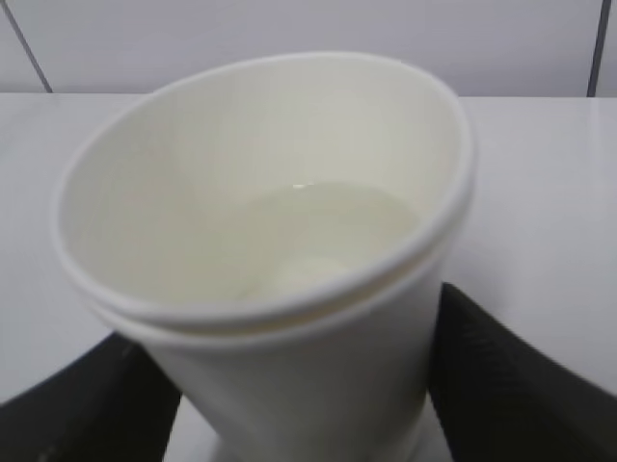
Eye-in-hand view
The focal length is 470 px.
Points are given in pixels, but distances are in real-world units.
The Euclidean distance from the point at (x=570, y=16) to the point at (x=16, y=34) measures 398mm.
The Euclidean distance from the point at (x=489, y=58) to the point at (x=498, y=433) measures 225mm.
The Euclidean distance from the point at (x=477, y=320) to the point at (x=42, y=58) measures 418mm.
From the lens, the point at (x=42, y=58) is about 392mm away.
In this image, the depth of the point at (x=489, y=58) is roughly 261mm.
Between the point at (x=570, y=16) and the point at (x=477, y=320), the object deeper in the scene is the point at (x=570, y=16).
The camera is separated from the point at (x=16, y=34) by 385mm.
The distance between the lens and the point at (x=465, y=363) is 96mm.
